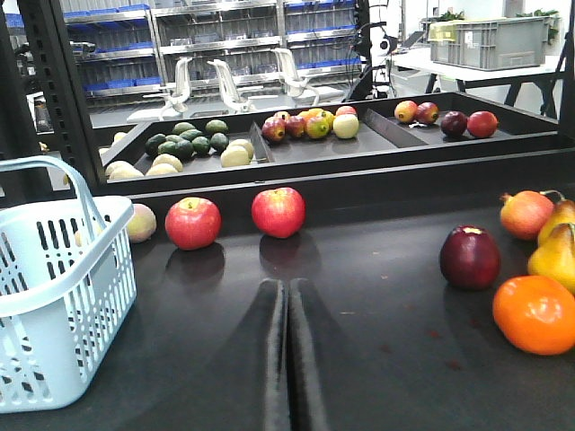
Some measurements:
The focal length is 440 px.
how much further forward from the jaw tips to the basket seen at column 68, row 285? approximately 27.3 centimeters
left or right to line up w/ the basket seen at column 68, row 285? left
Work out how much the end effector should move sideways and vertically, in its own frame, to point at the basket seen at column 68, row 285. 20.4 centimeters left and 15.7 centimeters down
